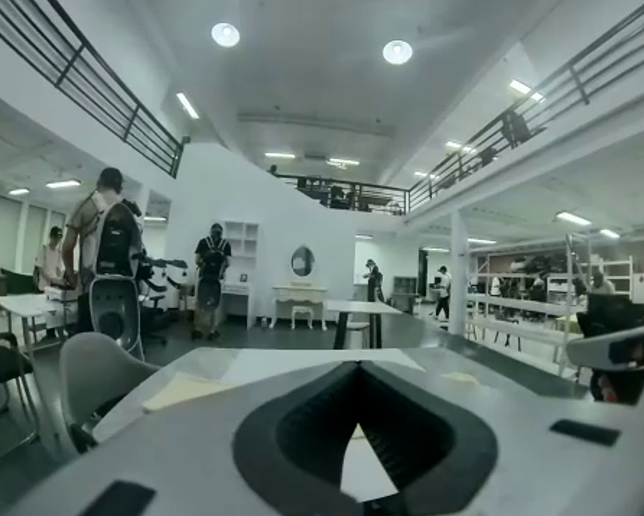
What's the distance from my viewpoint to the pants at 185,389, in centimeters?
52.6 centimeters.
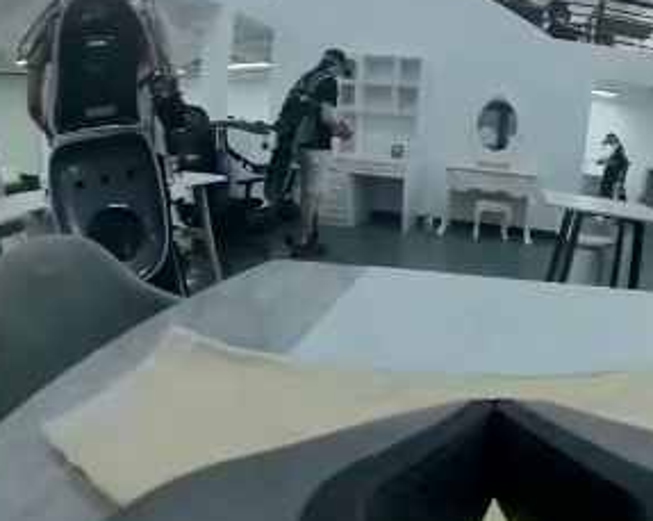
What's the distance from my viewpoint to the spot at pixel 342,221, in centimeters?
386.9 centimeters.
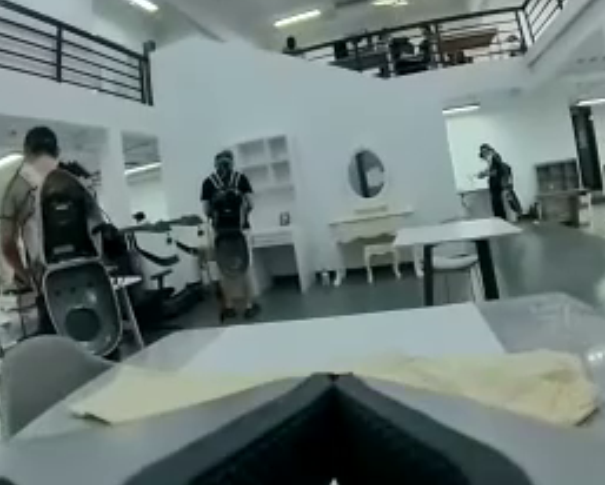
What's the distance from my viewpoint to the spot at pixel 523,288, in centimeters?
284.9 centimeters.
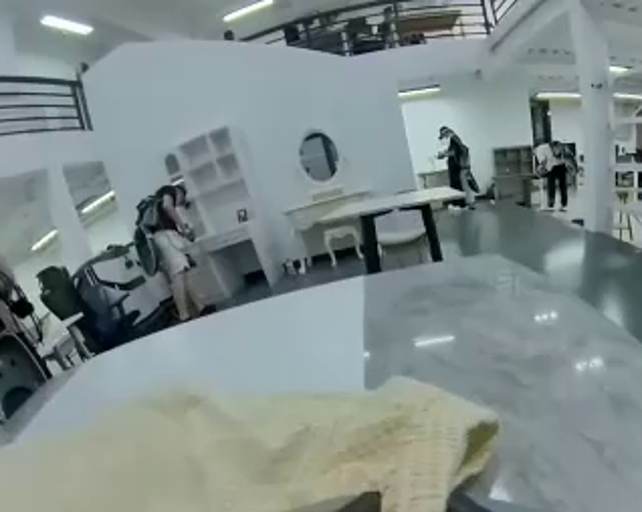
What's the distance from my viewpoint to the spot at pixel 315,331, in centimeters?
39.4 centimeters.
